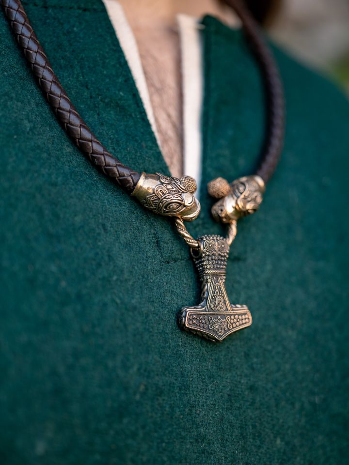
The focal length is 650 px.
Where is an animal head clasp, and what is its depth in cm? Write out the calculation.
Position in the image: (168, 195)
Edge pixels: (136, 185), (199, 206)
Size in the image = sqrt((199 - 136)^2 + (206 - 185)^2) = 66 px
Real size ≈ 2.6 cm
Depth = focal length * real size / size in the image = 650 * 2.6 / 66 = 25.6 cm
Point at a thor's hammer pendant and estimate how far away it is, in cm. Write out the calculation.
Position in the image: (213, 295)
Edge pixels: (210, 236), (216, 340)
Size in the image = sqrt((216 - 210)^2 + (340 - 236)^2) = 104 px
Real size ≈ 4.1 cm
Depth = focal length * real size / size in the image = 650 * 4.1 / 104 = 25.6 cm
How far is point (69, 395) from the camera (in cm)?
21.6
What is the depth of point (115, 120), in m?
0.26
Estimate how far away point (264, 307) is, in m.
0.28
